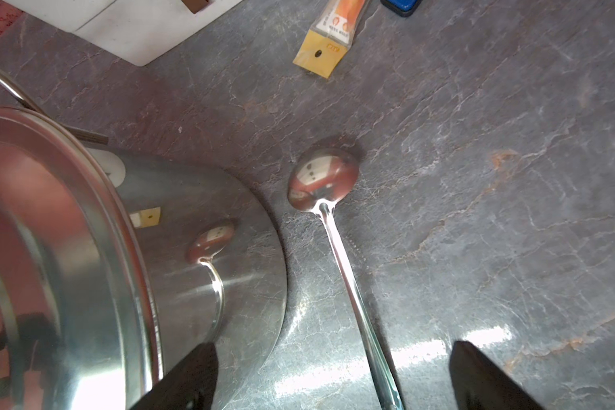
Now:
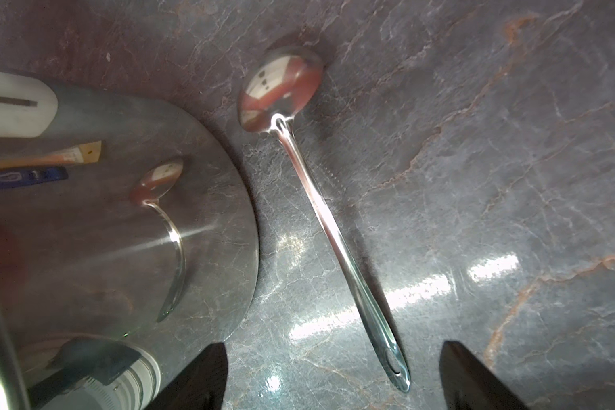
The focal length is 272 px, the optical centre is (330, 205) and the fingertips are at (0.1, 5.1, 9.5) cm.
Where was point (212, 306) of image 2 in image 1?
[237, 357]
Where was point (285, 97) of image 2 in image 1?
[328, 187]
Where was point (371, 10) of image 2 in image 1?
[395, 130]
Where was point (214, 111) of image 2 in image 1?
[262, 183]
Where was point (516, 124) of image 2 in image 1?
[501, 226]
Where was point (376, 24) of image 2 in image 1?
[398, 140]
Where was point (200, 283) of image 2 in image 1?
[229, 335]
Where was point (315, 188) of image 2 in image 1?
[347, 260]
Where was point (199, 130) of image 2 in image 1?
[247, 197]
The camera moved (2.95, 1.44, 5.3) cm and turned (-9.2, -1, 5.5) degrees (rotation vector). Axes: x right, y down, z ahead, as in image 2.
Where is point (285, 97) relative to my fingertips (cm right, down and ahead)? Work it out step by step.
In image 1: (328, 187)
Lens distortion: small, but non-square pixels can throw off triangulation
Depth ≈ 18.7 cm
Right of the camera ≈ -3.0 cm
Down from the camera ≈ -6.9 cm
Offset = (right, down, depth) - fingertips = (-3.0, -6.9, 18.7) - (0.1, 5.1, 9.5) = (-3.1, -12.0, 9.2) cm
Is that point where the fingertips would close? no
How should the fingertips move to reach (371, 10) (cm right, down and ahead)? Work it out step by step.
In image 1: (395, 130)
Lens distortion: small, but non-square pixels can throw off triangulation
Depth ≈ 19.0 cm
Right of the camera ≈ 2.9 cm
Down from the camera ≈ -12.7 cm
Offset = (right, down, depth) - fingertips = (2.9, -12.7, 19.0) - (0.1, 5.1, 9.5) = (2.8, -17.8, 9.5) cm
Is that point where the fingertips would close? no
